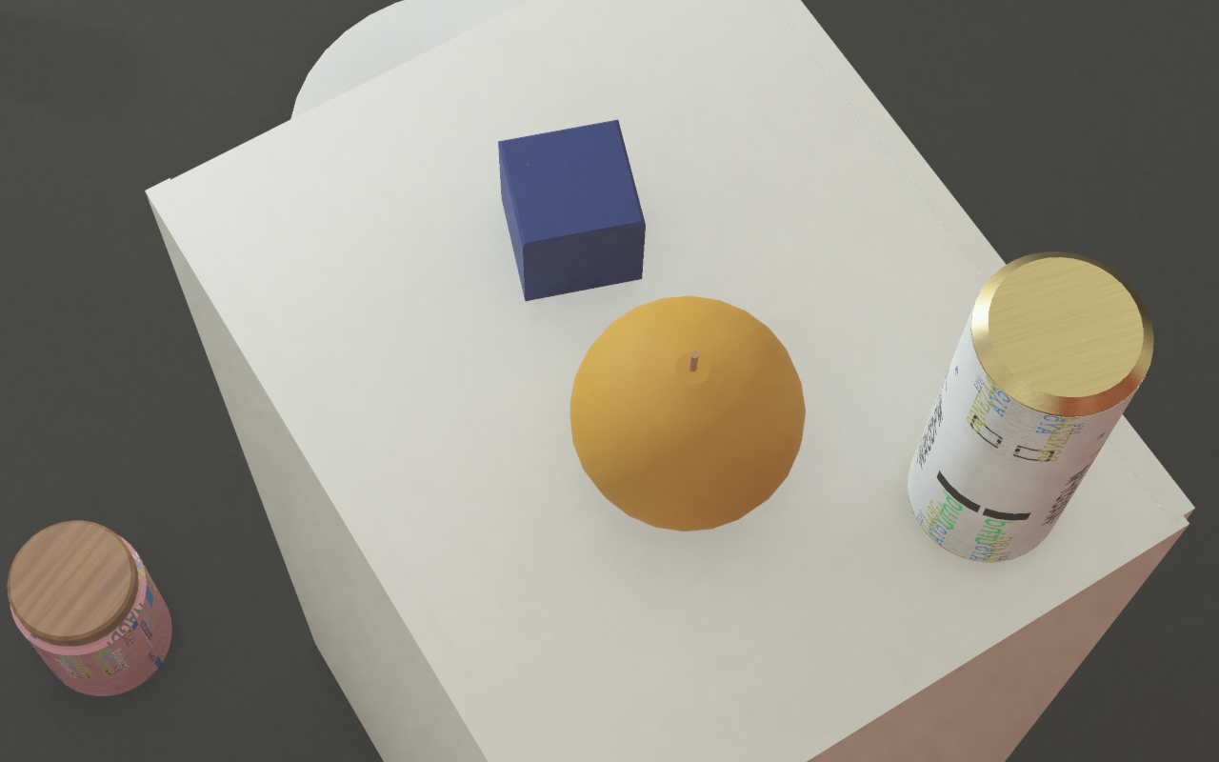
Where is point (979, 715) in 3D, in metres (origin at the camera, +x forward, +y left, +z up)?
(0.831, -0.148, -0.134)

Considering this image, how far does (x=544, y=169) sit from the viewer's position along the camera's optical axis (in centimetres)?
72.4

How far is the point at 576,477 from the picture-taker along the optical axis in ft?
2.373

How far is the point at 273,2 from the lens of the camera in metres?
1.474

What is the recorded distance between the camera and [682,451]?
0.658 meters

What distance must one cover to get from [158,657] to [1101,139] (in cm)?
72.1

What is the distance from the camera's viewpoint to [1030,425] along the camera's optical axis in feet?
1.983

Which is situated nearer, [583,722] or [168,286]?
[583,722]

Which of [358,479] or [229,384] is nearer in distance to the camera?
[358,479]

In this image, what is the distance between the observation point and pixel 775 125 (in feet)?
2.570

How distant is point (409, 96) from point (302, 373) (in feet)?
0.394

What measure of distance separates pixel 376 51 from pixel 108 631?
47.3 cm

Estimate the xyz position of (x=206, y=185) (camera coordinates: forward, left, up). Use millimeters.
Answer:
(769, 149, 72)

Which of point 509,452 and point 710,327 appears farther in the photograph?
point 509,452

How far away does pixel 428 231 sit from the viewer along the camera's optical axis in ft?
2.501

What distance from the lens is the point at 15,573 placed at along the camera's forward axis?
3.871 ft

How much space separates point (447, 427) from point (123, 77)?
0.802 meters
